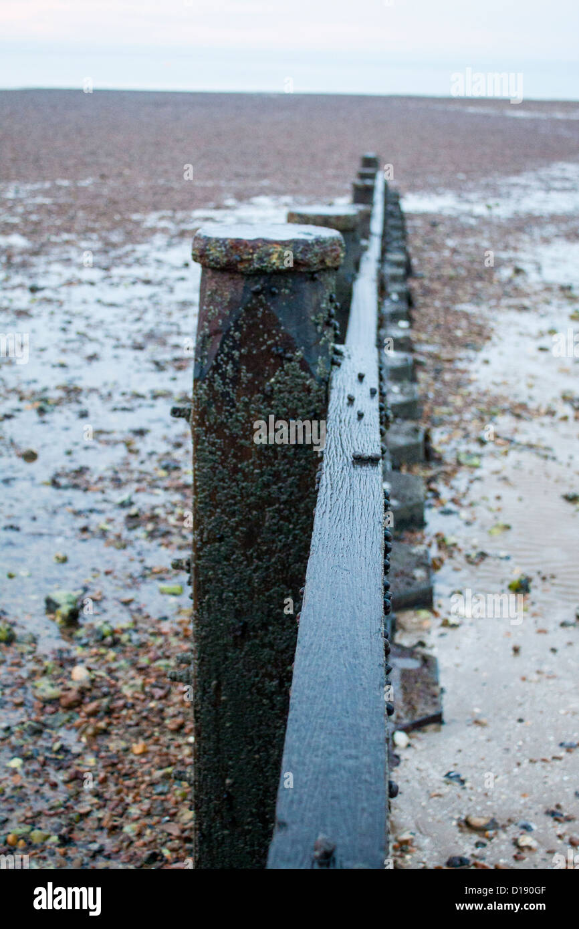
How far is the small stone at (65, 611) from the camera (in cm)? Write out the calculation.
Edges: (45, 608), (81, 608)
Real size ~ 20.0 cm
Size in the image = 81 - 45 = 36 px
Focal length ~ 840 px
Depth = focal length * real size / size in the image = 840 * 20.0 / 36 = 466.7 cm
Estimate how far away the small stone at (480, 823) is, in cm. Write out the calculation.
Edges: (463, 823), (498, 826)
Real size ~ 15.0 cm
Size in the image = sqrt((498 - 463)**2 + (826 - 823)**2) = 35 px
Depth = focal length * real size / size in the image = 840 * 15.0 / 35 = 360.0 cm
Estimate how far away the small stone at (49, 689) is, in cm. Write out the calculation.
Edges: (34, 690), (61, 690)
Real size ~ 13.5 cm
Size in the image = 61 - 34 = 27 px
Depth = focal length * real size / size in the image = 840 * 13.5 / 27 = 420.0 cm
